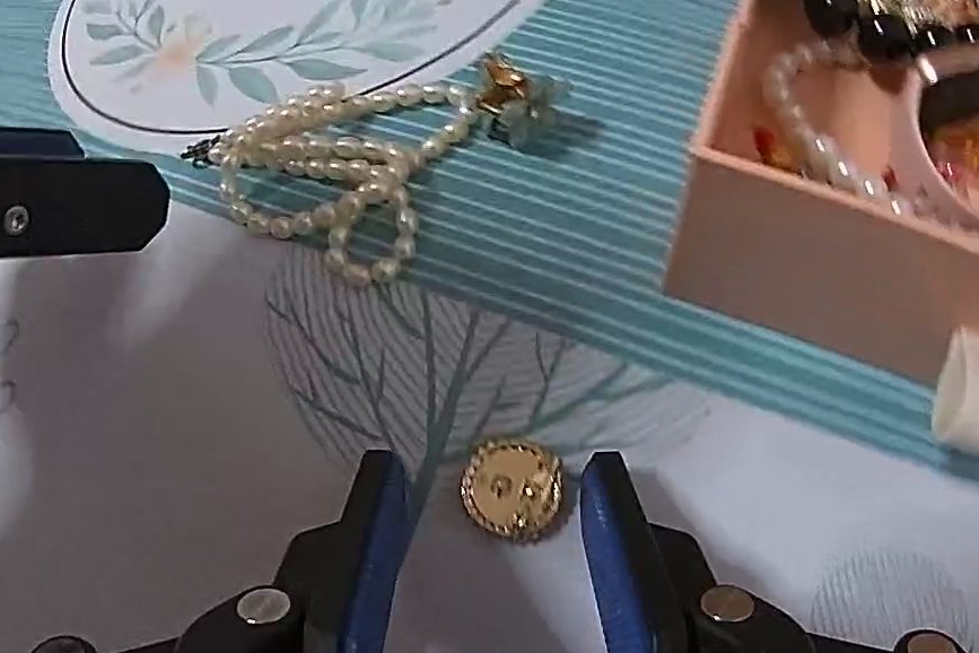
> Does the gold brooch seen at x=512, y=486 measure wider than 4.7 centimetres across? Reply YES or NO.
NO
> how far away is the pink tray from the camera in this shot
11.2 centimetres
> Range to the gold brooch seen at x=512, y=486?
12.6 centimetres
